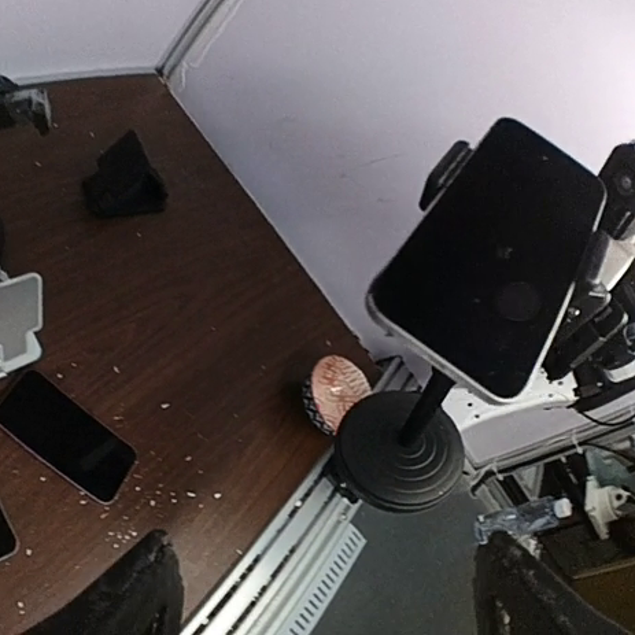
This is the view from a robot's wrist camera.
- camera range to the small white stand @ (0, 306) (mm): 334
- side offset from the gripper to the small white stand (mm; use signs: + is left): 286
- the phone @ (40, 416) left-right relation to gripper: left
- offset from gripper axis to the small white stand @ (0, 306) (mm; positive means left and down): [286, 41]
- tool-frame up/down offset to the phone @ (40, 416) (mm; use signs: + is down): 157
